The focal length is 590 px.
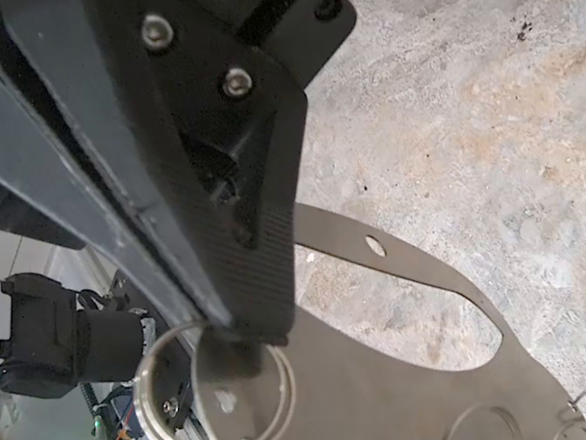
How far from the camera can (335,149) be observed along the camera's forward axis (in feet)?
1.488

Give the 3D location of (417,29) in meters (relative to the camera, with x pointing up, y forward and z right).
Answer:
(0.124, 0.405, 0.089)

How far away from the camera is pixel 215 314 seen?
0.324 ft

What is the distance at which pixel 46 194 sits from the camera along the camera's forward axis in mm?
121

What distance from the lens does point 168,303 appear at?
0.349 ft

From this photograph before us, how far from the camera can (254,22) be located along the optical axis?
158 mm

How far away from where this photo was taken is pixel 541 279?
30.0 cm

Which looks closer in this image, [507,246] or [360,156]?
[507,246]

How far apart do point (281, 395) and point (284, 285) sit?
0.060 feet

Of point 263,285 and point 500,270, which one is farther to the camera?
point 500,270

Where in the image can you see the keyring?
(379, 396)

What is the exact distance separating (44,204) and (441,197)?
280 mm

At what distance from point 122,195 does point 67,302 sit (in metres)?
0.494

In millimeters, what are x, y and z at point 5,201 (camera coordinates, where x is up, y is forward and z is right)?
(4, 161, -66)

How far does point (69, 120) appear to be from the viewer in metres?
0.116

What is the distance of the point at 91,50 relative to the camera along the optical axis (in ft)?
0.372

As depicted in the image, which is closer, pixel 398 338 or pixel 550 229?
pixel 550 229

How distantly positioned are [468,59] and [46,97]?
296 mm
